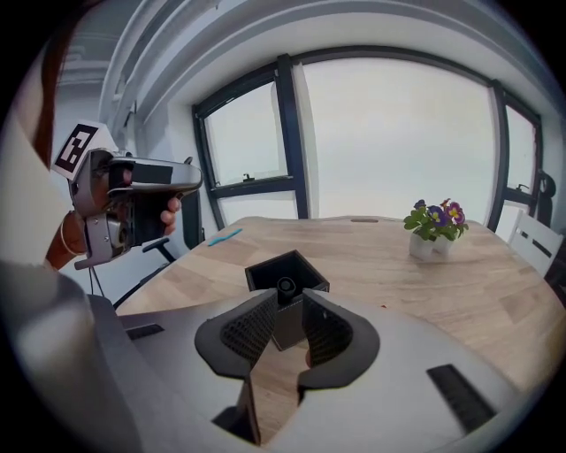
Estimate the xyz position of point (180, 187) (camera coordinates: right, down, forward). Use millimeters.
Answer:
(-118, -42, 118)

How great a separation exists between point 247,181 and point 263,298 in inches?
42.95

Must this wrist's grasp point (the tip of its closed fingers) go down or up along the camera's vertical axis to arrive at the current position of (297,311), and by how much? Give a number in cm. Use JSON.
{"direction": "down", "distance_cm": 4.4}

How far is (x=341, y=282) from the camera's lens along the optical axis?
272 millimetres

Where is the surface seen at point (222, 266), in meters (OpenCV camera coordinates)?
(-0.209, 0.128, 0.380)

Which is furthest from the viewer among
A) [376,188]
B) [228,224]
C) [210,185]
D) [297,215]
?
[228,224]

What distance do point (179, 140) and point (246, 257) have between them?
1.211 meters

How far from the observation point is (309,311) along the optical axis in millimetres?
89

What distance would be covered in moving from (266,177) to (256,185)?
100 millimetres

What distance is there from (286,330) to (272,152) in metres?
1.022

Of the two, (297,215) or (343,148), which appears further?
(297,215)

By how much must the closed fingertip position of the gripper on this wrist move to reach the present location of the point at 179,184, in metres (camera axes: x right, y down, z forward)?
(-0.110, -0.097, 0.009)

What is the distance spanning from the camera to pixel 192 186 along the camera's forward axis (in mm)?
130

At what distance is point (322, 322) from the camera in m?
0.074

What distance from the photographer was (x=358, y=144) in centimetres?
70.1

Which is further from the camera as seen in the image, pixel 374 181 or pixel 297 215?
pixel 297 215

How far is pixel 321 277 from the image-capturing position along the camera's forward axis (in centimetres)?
15.2

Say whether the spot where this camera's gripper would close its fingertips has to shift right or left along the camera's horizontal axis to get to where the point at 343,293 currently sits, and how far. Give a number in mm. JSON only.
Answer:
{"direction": "right", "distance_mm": 118}

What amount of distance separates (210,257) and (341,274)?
1.426 ft

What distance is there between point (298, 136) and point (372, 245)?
719 mm

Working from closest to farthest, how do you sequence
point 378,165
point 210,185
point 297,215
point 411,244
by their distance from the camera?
point 411,244, point 378,165, point 297,215, point 210,185

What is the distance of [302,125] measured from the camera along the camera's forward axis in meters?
0.746

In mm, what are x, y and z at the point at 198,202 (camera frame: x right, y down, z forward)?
(-503, -130, 648)

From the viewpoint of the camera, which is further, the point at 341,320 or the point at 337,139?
the point at 337,139

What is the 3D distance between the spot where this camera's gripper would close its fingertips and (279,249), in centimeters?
33.2

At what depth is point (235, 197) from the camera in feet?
3.772

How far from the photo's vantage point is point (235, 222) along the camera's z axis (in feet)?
2.452
